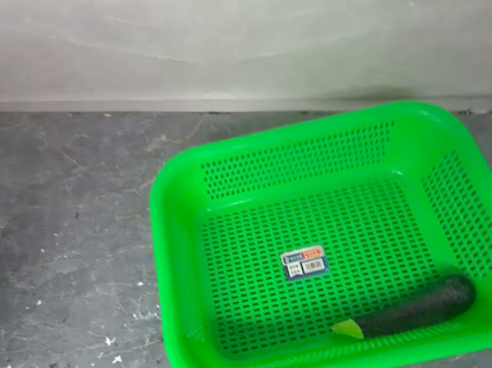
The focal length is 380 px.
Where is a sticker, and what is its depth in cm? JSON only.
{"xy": [303, 263], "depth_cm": 48.0}
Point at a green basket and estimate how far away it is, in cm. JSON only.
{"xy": [374, 183], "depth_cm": 51.7}
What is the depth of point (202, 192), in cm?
49.6
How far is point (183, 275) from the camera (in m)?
0.434
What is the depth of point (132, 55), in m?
0.557
